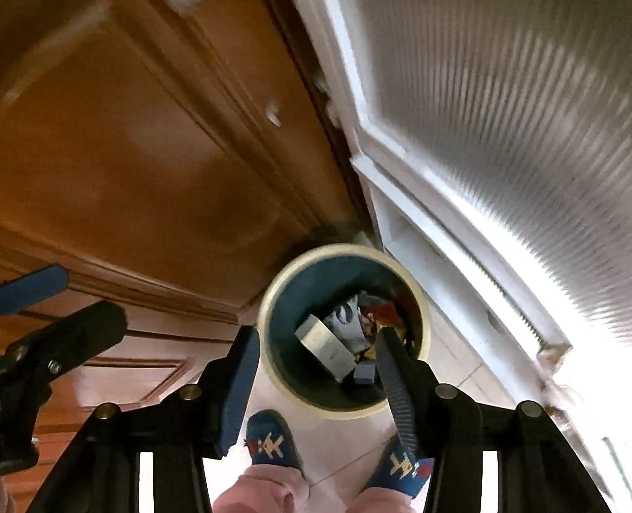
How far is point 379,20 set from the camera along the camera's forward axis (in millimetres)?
123

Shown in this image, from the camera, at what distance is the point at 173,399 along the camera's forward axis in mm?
68

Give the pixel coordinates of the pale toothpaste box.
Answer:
(326, 347)

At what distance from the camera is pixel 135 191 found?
0.223 metres

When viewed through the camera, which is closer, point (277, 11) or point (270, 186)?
point (277, 11)

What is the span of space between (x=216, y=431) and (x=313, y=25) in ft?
0.660

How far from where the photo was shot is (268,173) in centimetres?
32.5

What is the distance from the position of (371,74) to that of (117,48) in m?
0.170

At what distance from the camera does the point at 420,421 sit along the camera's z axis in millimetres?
69

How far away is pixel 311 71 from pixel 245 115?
74 millimetres

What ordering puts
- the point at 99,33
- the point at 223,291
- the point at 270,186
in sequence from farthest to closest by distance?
the point at 223,291 → the point at 270,186 → the point at 99,33

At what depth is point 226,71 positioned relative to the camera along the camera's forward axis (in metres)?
0.192

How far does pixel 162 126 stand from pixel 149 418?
0.686 ft

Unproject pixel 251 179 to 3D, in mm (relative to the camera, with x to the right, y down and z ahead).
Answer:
(-70, -84, 315)

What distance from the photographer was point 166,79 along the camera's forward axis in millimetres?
166

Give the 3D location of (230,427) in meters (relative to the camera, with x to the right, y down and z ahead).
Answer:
(-0.024, 0.048, 0.072)

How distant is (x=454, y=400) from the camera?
0.068 meters

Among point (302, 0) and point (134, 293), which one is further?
point (134, 293)
